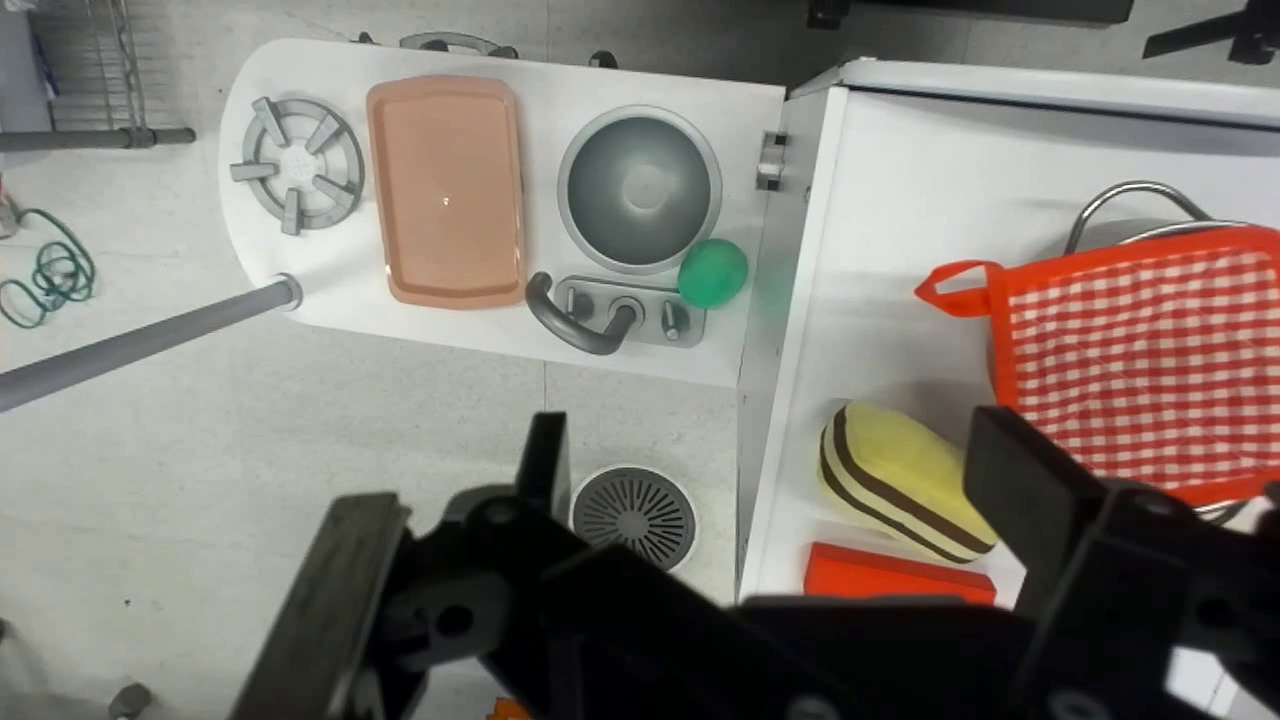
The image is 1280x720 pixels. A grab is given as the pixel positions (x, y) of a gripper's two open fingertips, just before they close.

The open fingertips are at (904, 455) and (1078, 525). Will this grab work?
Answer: No

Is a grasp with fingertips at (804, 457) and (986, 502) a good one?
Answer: Yes

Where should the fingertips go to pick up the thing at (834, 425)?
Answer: [[868, 532], [933, 401]]

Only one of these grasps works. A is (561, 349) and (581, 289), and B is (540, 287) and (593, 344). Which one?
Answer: A

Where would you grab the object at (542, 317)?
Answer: [[555, 347], [598, 300]]

